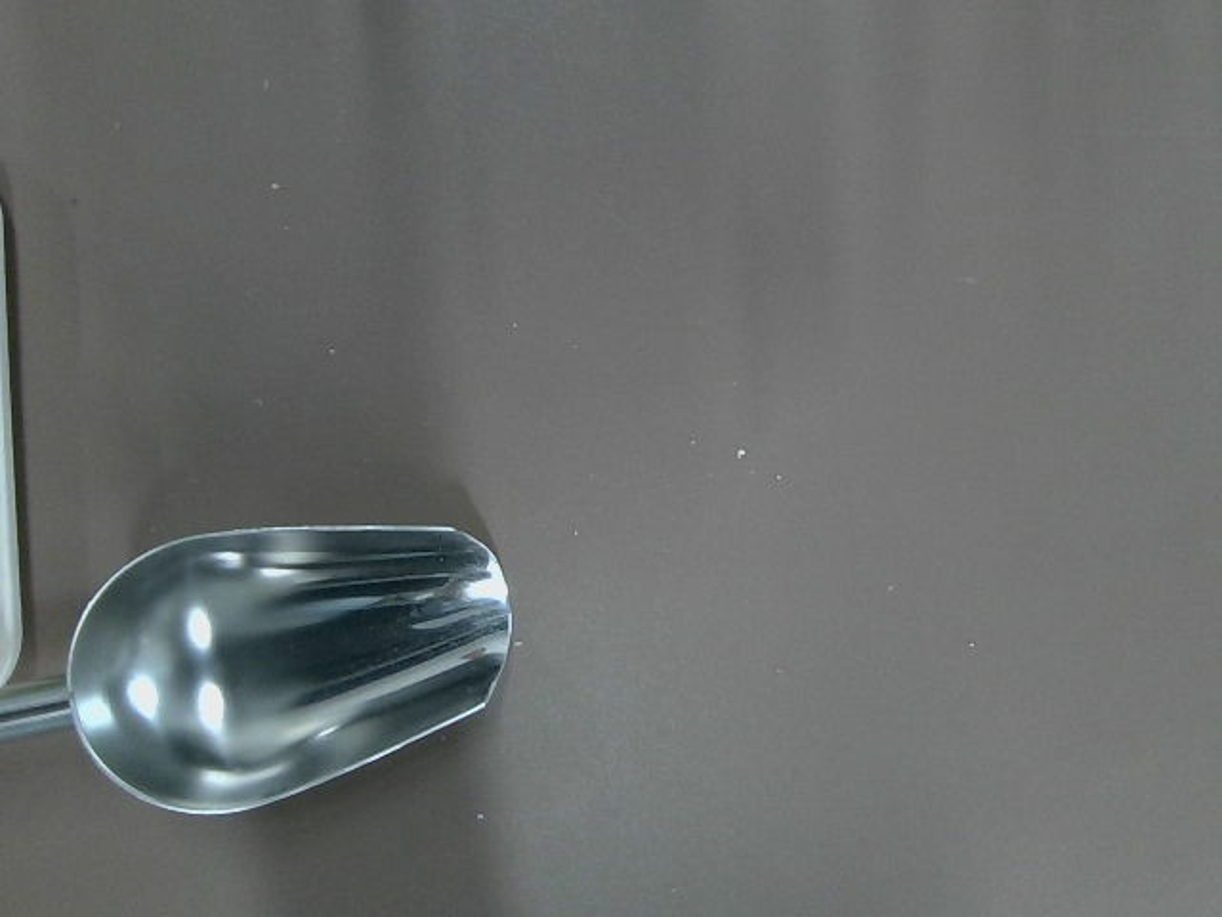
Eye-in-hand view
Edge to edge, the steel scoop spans 9.3 cm.
